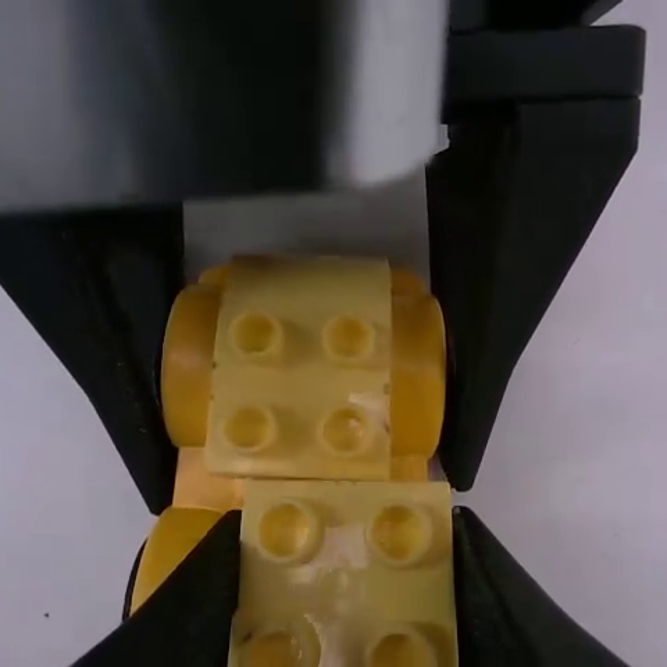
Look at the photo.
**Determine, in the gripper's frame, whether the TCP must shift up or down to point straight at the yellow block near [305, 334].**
up

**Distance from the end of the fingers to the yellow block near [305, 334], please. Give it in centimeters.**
approximately 3.7cm

